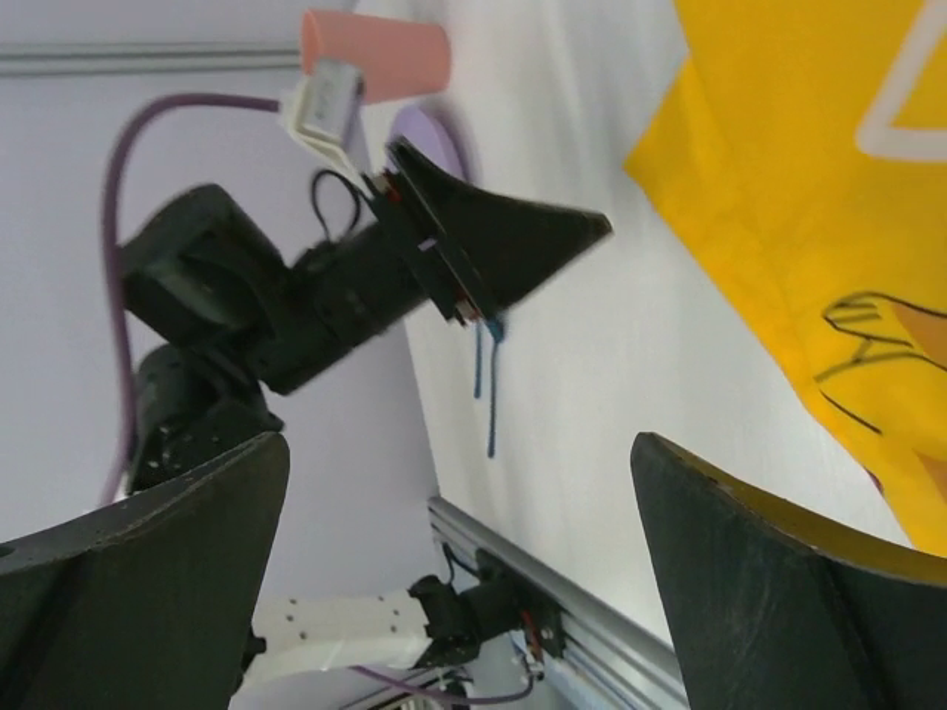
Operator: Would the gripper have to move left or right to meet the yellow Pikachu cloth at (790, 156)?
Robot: Right.
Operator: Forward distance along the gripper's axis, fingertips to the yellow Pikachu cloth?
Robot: Approx. 0.165m.
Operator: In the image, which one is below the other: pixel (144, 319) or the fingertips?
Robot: The fingertips.
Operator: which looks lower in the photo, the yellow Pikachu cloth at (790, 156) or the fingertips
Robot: The fingertips.
